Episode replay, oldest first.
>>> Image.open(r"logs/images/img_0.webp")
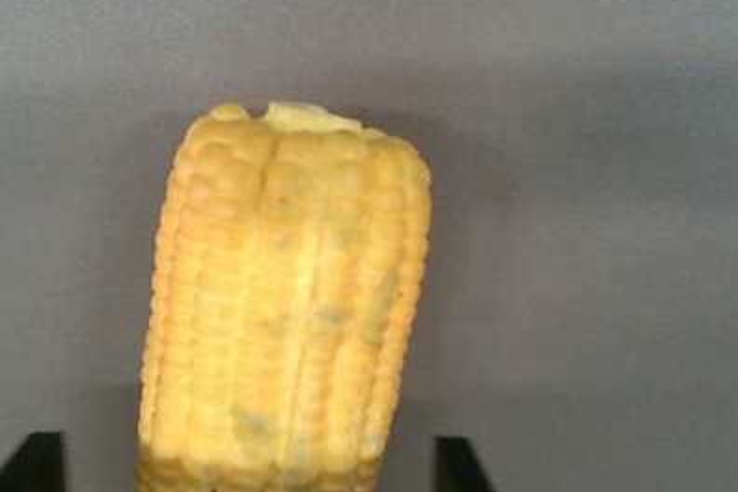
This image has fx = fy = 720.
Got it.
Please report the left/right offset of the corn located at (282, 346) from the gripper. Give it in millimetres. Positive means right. +7
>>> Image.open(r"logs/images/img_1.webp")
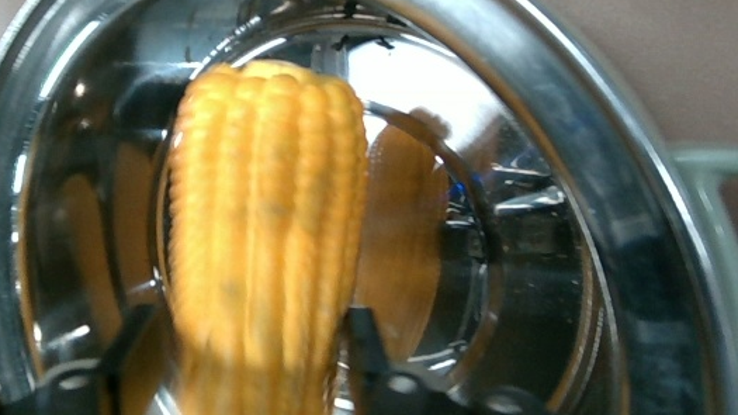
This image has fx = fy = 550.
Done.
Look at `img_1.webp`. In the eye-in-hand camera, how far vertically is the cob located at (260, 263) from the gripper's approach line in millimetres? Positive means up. +29
